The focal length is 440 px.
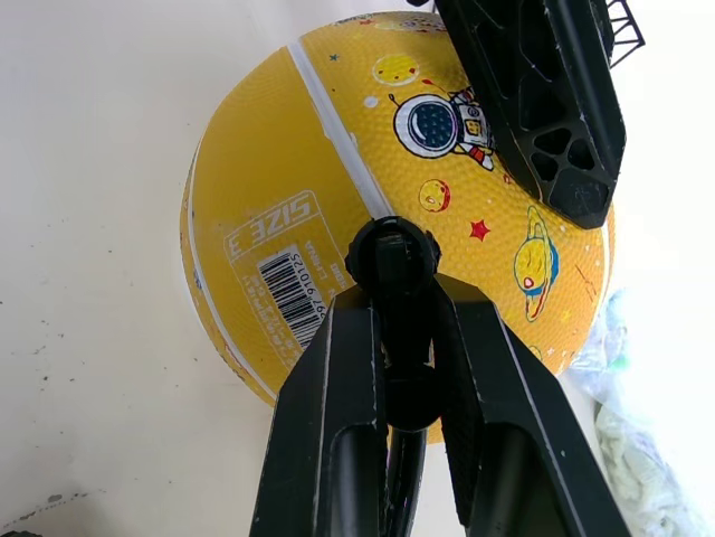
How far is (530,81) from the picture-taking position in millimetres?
96

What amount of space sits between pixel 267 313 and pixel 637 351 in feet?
2.218

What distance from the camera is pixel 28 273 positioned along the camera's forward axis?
16.9 centimetres

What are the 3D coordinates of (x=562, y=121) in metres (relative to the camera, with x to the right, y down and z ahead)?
(0.046, -0.033, 0.097)

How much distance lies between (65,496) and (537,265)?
7.24 inches

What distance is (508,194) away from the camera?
4.39 inches

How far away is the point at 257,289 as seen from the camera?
0.113 metres

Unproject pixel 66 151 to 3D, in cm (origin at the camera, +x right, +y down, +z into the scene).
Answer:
(-12.6, -5.0, 18.8)

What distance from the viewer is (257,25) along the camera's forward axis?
0.285m

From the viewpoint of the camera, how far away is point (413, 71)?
113mm

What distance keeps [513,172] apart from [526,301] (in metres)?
0.034

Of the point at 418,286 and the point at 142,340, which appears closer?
the point at 418,286

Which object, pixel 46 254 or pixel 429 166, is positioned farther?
pixel 46 254

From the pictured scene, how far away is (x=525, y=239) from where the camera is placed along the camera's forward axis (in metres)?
0.114

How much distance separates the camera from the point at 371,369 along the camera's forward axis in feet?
0.219

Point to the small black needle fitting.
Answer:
(393, 263)

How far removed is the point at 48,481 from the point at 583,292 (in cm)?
19.5

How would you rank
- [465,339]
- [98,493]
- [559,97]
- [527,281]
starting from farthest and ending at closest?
[98,493], [527,281], [559,97], [465,339]
